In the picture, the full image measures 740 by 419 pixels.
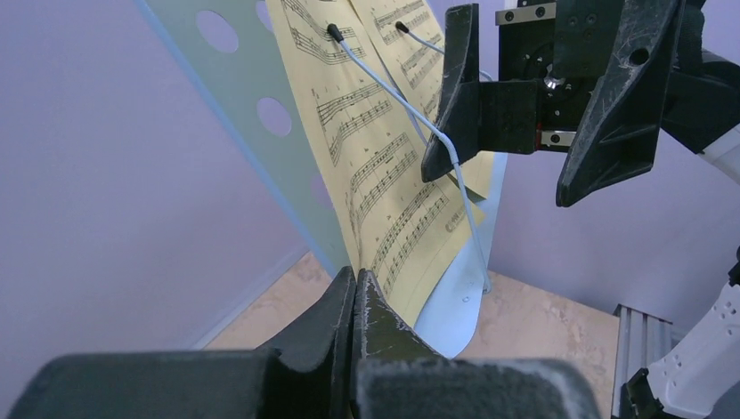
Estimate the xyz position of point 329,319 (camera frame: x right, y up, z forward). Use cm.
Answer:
(-0.9, -2.6, 9.1)

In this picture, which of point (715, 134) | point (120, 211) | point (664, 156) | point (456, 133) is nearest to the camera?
point (456, 133)

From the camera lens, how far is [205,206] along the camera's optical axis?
714 mm

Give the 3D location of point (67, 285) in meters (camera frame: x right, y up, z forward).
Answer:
(-0.427, -0.107, 0.543)

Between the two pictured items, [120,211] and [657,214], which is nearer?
[120,211]

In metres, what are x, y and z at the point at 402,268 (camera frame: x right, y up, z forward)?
(0.020, -0.035, 0.230)

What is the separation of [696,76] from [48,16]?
0.655 metres

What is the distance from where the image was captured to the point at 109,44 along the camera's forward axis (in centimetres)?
52.1

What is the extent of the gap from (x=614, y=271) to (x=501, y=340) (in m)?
0.281

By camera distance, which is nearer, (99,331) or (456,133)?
(456,133)

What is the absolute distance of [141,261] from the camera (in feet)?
2.067

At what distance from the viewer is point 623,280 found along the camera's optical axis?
2.551 feet

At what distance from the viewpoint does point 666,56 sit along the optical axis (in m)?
0.191

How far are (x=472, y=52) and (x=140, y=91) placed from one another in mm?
519

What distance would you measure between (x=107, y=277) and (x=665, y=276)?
3.252 ft

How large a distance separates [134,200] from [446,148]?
54.6 cm

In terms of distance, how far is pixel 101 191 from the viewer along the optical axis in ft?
1.813

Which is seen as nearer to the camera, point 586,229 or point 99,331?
point 99,331

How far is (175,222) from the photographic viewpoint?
66.8 centimetres

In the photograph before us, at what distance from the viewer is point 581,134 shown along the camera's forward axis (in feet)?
0.607

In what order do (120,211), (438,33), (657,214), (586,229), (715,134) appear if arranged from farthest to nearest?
(586,229)
(657,214)
(120,211)
(438,33)
(715,134)

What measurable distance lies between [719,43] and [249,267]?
897mm

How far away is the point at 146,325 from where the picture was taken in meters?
0.663
